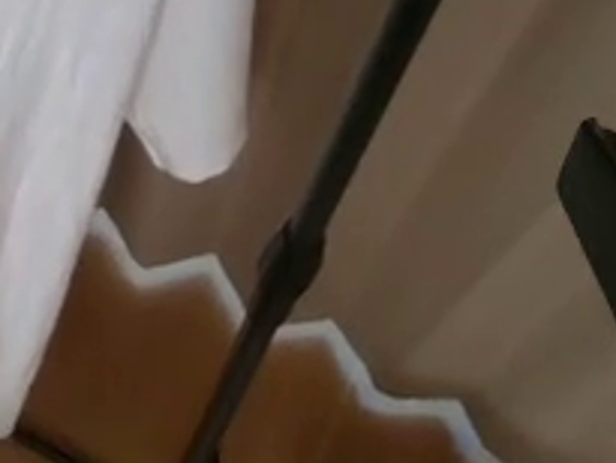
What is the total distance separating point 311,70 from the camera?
102.3 centimetres

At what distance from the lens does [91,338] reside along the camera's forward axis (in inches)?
51.07

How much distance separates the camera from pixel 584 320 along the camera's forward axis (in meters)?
1.222

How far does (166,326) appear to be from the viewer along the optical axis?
4.380ft

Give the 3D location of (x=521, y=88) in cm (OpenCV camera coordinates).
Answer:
(19.7, -13.6, 96.2)

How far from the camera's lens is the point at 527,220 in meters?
1.120

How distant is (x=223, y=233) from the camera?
52.71 inches

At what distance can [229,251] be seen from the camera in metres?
1.377

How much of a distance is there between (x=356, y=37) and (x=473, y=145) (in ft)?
0.589

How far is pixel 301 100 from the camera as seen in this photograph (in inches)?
41.80

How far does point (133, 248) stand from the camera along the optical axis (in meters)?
1.367

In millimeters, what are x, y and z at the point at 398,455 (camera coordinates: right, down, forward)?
(122, 319, 1436)

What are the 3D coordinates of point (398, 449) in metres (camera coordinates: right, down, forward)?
(0.123, 0.311, 1.442)
